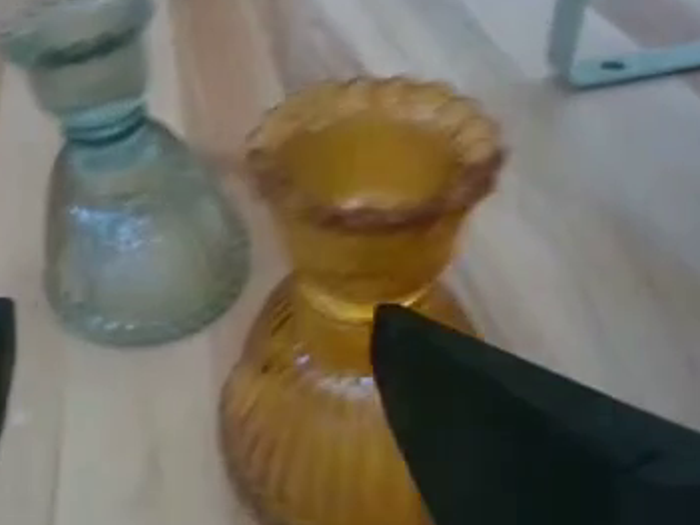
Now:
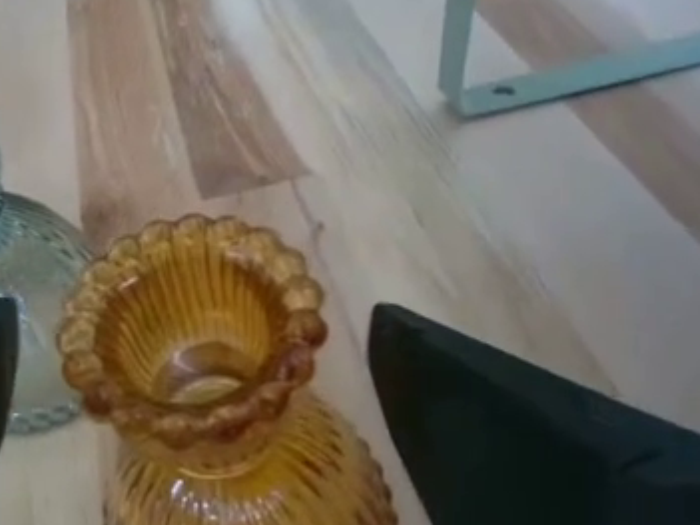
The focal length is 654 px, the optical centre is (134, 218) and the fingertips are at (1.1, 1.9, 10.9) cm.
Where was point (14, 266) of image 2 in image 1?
[146, 184]
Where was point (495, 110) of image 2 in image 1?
[606, 82]
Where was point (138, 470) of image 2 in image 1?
[271, 336]
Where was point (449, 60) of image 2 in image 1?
[562, 34]
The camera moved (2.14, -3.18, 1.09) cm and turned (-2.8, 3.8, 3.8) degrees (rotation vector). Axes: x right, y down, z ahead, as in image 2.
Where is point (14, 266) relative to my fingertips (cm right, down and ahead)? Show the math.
In image 1: (146, 184)
Lens distortion: small
Corrected for the turn = (146, 184) rotated by (2.8, -3.8, -3.8) degrees = (99, 153)
Shift in y = 153 − 266 = -113 px
Pixels from centre = 153 − 218 = -65 px
Depth = (focal length × move down − pixels from centre × move ahead) ÷ shift = (654 × (-3.18) − (-65) × 1.09) ÷ (-113) = (-2079.72 − (-70.85)) ÷ (-113) = -2008.87 ÷ (-113) = 17.8 cm
Right of the camera = (x − centre x) × depth ÷ focal length = (14 − 134) × 17.8 ÷ 654 = -3.3 cm
Down from the camera = (y − centre y) × depth ÷ focal length = (266 − 218) × 17.8 ÷ 654 = 1.3 cm
From the fingertips = (right, down, depth) − fingertips = (-3.3, 1.3, 17.8) − (1.1, 1.9, 10.9) = (-4.4, -0.6, 6.9) cm
If I closed now, would that point be between the fingertips? no
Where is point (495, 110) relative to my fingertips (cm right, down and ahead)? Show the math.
In image 1: (606, 82)
Lens distortion: small
Corrected for the turn = (606, 82) rotated by (2.8, -3.8, -3.8) degrees = (538, 26)
Shift in y = 26 − 110 = -84 px
Pixels from centre = 26 − 218 = -192 px
Depth = (focal length × move down − pixels from centre × move ahead) ÷ shift = (654 × (-3.18) − (-192) × 1.09) ÷ (-84) = (-2079.72 − (-209.28)) ÷ (-84) = -1870.44 ÷ (-84) = 22.3 cm
Right of the camera = (x − centre x) × depth ÷ focal length = (495 − 134) × 22.3 ÷ 654 = 12.3 cm
Down from the camera = (y − centre y) × depth ÷ focal length = (110 − 218) × 22.3 ÷ 654 = -3.7 cm
From the fingertips = (right, down, depth) − fingertips = (12.3, -3.7, 22.3) − (1.1, 1.9, 10.9) = (11.2, -5.6, 11.4) cm
If I closed now, would that point be between the fingertips? no
